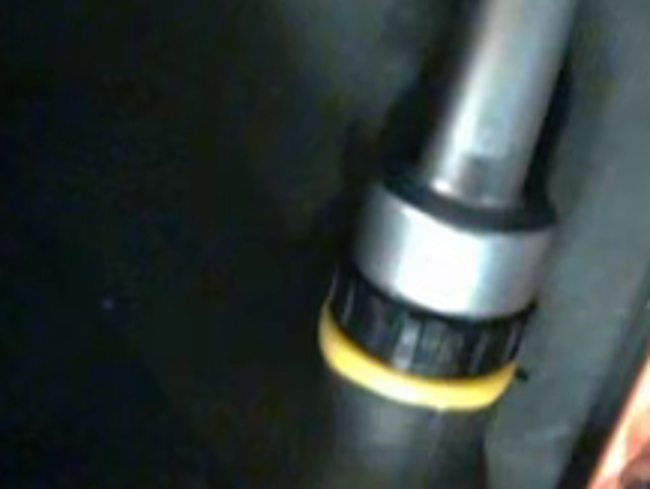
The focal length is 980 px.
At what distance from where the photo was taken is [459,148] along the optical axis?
103 millimetres

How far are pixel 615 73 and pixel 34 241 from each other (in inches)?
3.30

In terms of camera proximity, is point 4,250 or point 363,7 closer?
point 363,7

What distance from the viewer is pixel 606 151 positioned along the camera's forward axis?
115 millimetres

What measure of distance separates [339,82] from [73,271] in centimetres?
5.2

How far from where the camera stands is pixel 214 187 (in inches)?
5.34

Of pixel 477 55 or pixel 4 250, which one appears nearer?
pixel 477 55

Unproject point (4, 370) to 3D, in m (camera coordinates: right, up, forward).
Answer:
(-0.041, -0.016, 0.131)

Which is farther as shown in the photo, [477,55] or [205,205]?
[205,205]

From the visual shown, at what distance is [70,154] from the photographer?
140mm

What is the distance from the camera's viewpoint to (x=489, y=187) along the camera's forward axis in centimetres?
10.4

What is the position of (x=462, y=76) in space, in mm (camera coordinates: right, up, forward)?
(15, 18, 101)

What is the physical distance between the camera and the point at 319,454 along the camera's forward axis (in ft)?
0.388

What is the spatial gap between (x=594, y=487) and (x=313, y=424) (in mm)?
37

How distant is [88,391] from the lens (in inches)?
5.59

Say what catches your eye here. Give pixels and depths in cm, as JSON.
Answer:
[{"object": "screwdriver", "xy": [429, 265], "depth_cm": 10.4}]

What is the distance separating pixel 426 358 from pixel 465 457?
0.016 meters

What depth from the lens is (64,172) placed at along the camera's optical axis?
0.464 feet
